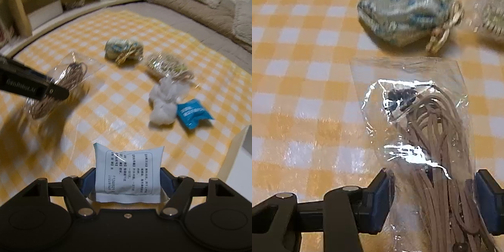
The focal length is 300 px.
The estimated depth of point column 371, row 165 from the camera is 21.2 centimetres.
Point column 255, row 249 is at a depth of 6.9 centimetres.
Measured point to point, the blue-green drawstring pouch at column 407, row 12 and point column 274, row 5 are 15.5 centimetres apart.
Point column 371, row 165 and point column 392, row 136 are 4.9 centimetres apart.
